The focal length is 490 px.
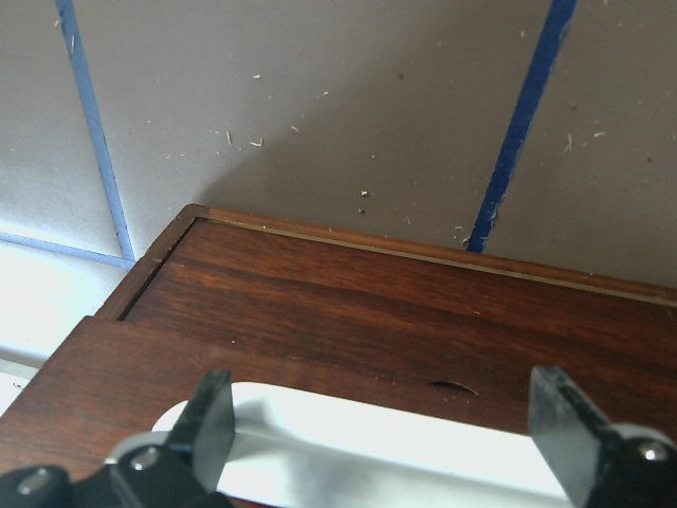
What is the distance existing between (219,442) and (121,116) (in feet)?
0.727

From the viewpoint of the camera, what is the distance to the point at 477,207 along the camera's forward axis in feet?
0.908

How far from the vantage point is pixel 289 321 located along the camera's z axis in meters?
0.245

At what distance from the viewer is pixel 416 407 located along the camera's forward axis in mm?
189

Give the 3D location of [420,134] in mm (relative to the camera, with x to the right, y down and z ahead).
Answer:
(41, -63, 256)

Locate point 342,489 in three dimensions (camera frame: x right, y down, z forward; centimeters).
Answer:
(0.0, 7.9, 16.5)

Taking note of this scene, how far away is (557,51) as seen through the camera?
0.219 m

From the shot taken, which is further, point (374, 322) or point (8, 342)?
point (8, 342)

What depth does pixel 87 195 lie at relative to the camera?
32.6 cm

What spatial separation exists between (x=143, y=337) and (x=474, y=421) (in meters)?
0.143

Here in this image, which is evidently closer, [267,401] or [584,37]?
[267,401]

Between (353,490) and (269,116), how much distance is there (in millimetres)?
189

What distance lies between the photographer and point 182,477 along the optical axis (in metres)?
0.092

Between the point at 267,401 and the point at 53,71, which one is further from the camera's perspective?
the point at 53,71

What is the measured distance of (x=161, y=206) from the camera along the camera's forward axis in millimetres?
318

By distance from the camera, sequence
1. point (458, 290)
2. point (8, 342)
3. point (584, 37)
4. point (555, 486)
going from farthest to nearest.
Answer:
point (8, 342), point (458, 290), point (584, 37), point (555, 486)

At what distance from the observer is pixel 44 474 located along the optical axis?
96 millimetres

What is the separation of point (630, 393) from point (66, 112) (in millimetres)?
341

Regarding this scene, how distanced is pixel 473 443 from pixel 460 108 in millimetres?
156

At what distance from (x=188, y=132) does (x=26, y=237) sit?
0.587ft

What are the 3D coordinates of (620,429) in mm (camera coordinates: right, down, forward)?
(65, 40, 114)

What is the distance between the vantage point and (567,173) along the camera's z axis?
0.253m

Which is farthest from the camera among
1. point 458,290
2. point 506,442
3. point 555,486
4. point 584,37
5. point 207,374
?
point 458,290
